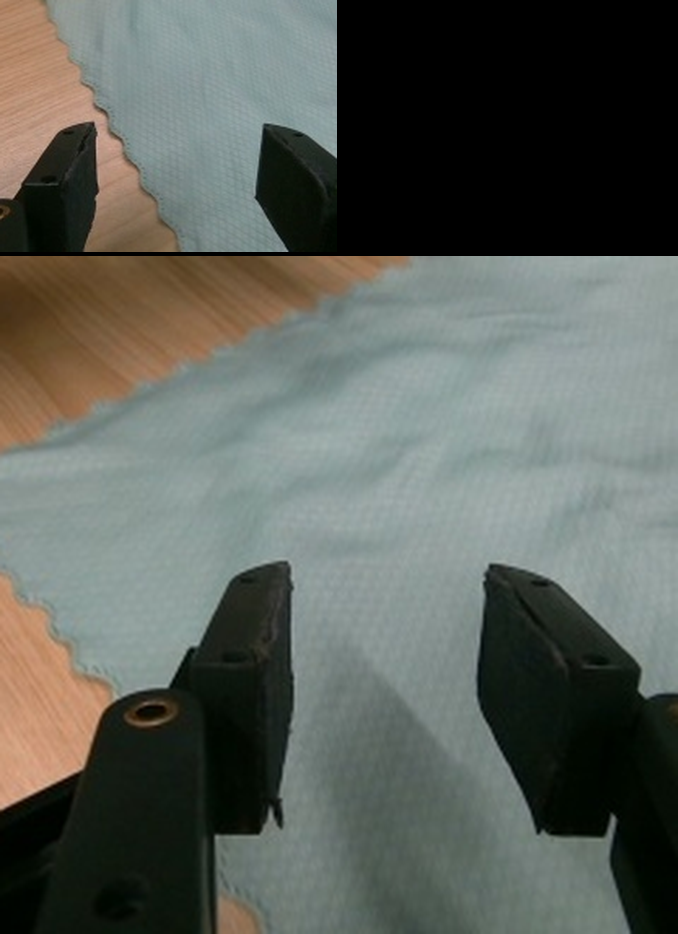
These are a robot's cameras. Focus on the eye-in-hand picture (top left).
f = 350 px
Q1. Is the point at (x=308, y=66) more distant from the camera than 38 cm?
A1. no

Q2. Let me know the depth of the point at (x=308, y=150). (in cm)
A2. 8.4 cm

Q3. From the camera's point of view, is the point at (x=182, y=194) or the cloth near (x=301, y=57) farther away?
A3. the cloth near (x=301, y=57)

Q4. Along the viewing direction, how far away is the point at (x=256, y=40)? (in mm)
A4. 186 mm

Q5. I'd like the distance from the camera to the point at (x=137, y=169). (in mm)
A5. 139 mm

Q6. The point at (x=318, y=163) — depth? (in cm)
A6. 7.9 cm

